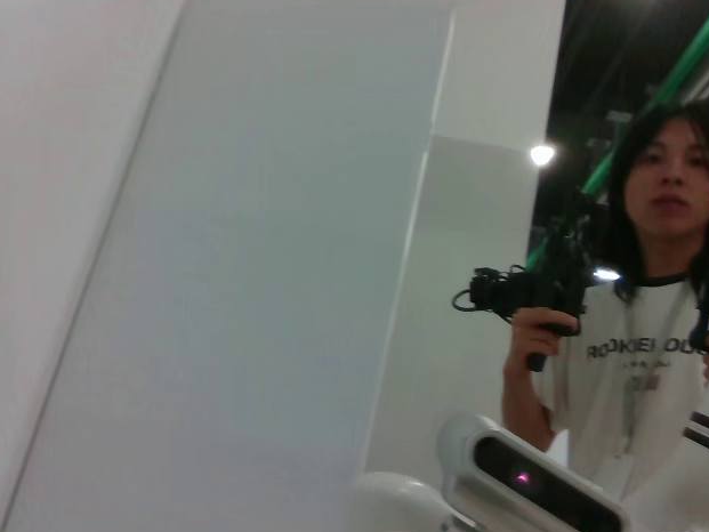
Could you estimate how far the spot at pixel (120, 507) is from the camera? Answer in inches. Looks like 28.8 inches.
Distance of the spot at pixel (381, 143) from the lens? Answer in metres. About 0.888 metres from the camera.
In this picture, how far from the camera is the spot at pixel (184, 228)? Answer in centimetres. About 83.3 centimetres.
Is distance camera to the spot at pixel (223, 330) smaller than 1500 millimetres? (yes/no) yes
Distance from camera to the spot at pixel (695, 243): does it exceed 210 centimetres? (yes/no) no
